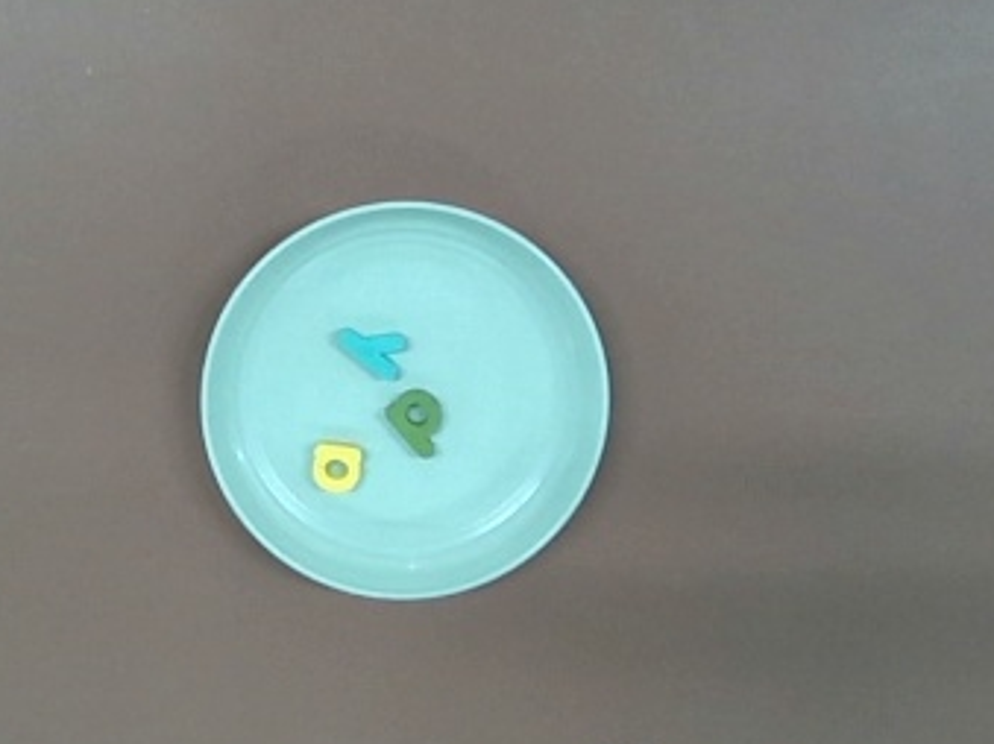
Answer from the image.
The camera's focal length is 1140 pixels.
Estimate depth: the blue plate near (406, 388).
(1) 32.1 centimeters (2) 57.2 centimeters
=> (2)
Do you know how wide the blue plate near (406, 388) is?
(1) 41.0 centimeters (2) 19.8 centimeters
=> (2)
